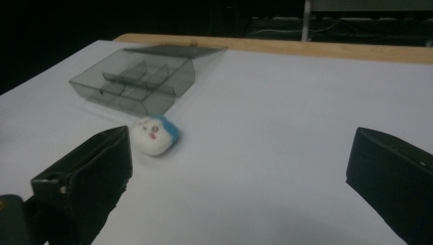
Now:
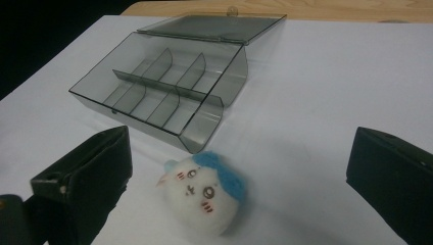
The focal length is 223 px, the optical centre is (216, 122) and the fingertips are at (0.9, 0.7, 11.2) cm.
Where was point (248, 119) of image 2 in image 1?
[190, 103]
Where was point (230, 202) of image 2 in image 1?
[167, 135]
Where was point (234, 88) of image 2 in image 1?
[184, 86]
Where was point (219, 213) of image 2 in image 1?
[159, 139]
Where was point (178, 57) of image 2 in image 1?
[150, 68]
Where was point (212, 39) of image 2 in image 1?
[173, 55]
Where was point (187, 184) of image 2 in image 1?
[143, 126]
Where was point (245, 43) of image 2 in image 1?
[192, 57]
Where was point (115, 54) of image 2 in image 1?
[106, 62]
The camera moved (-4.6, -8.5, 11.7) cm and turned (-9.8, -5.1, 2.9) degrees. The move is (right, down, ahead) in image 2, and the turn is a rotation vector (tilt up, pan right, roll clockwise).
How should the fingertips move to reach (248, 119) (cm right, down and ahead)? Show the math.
In image 1: (190, 103)
Lens distortion: small
With the camera's turn undone = (190, 103) rotated by (9.8, 5.1, -2.9) degrees = (208, 65)
Disparity in y = 65 - 119 = -54 px
Pixels from centre = 65 - 122 = -57 px
Depth = (focal length * move down - pixels from centre * move ahead) / disparity = (223 * (-8.5) - (-57) * 11.7) / (-54) = (-1895.5 - (-666.9)) / (-54) = -1228.6 / (-54) = 22.8 cm
Right of the camera = (x - centre x) * depth / focal length = (248 - 216) * 22.8 / 223 = 3.3 cm
Down from the camera = (y - centre y) * depth / focal length = (119 - 122) * 22.8 / 223 = -0.3 cm
Offset = (right, down, depth) - fingertips = (3.3, -0.3, 22.8) - (0.9, 0.7, 11.2) = (2.4, -1.0, 11.6) cm
Would the fingertips close on that exact spot? no
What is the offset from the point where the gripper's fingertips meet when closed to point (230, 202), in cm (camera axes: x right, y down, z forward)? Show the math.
In image 1: (167, 135)
Lens distortion: small
With the camera's turn undone = (167, 135) rotated by (9.8, 5.1, -2.9) degrees = (187, 99)
Disparity in y = 99 - 202 = -103 px
Pixels from centre = 99 - 122 = -23 px
Depth = (focal length * move down - pixels from centre * move ahead) / disparity = (223 * (-8.5) - (-23) * 11.7) / (-103) = (-1895.5 - (-269.1)) / (-103) = -1626.4 / (-103) = 15.8 cm
Right of the camera = (x - centre x) * depth / focal length = (230 - 216) * 15.8 / 223 = 1.0 cm
Down from the camera = (y - centre y) * depth / focal length = (202 - 122) * 15.8 / 223 = 5.7 cm
Offset = (right, down, depth) - fingertips = (1.0, 5.7, 15.8) - (0.9, 0.7, 11.2) = (0.1, 5.0, 4.6) cm
Would the fingertips close on that exact spot? no
